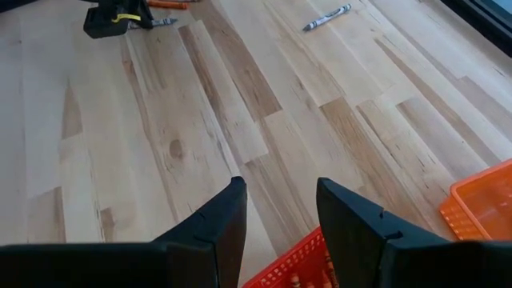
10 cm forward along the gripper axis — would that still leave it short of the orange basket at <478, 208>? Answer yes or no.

Yes.

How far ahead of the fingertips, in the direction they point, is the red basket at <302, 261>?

4.2 in from the fingertips.

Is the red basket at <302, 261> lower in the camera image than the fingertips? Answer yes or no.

Yes.

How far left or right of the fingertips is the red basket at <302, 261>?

1.2 in to the right, roughly.

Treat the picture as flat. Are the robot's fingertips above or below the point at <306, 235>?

The robot's fingertips appear above the point at <306, 235> in the picture.

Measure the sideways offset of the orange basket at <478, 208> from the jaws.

Probably 8.9 in to the right.

